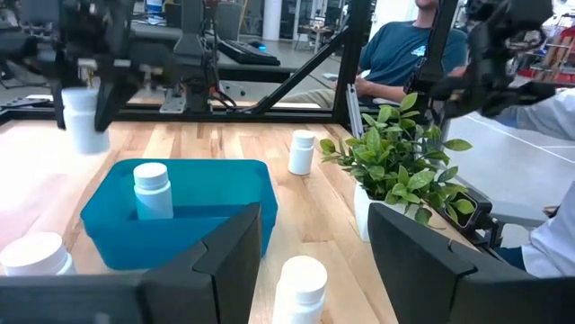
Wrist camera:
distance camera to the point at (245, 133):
648mm
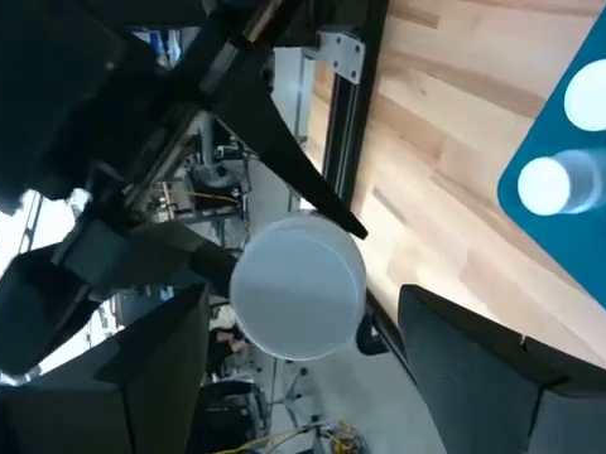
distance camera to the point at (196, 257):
154mm
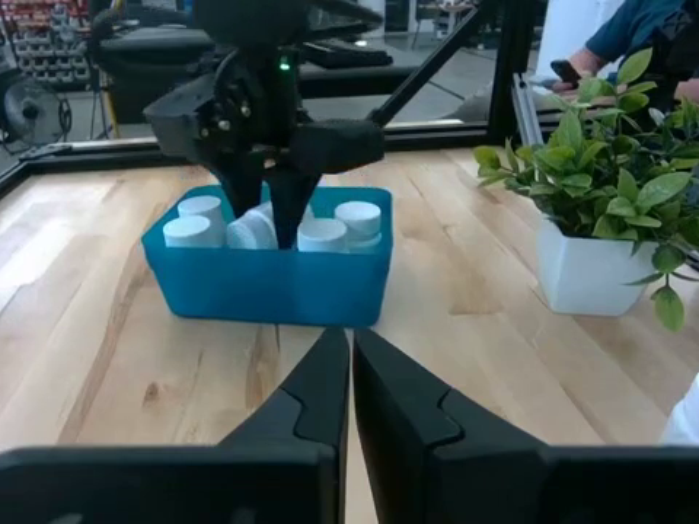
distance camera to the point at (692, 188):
320mm
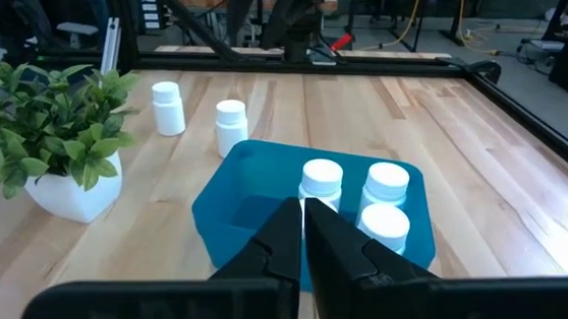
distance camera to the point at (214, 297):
34mm
